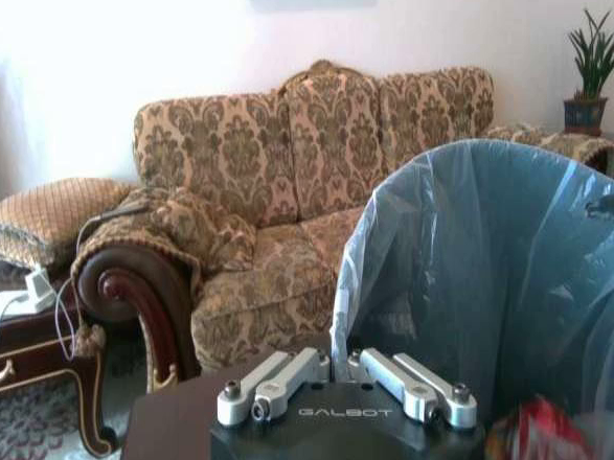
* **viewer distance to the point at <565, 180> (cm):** 21
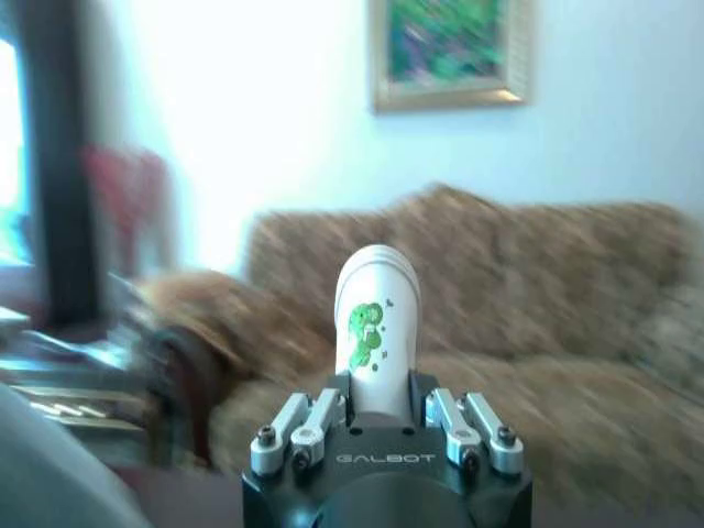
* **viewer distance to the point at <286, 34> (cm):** 213
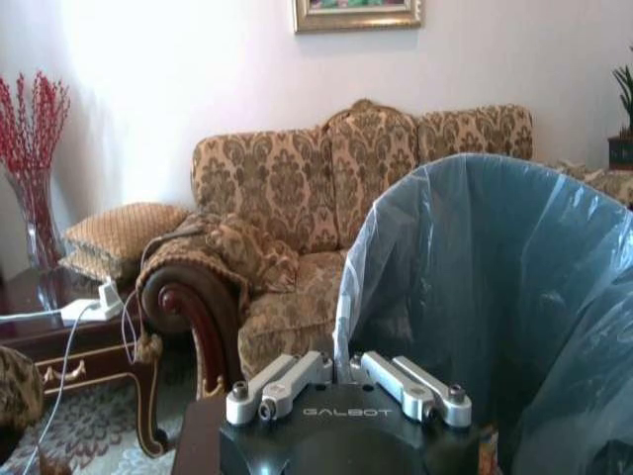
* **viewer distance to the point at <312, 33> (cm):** 202
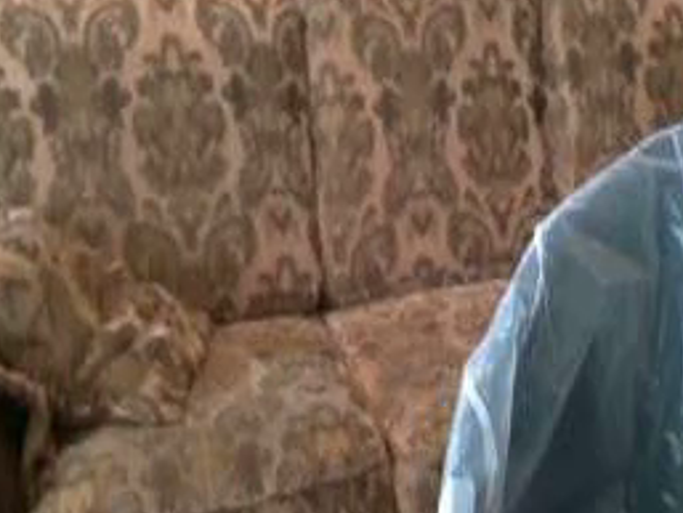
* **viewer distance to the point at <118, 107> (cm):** 179
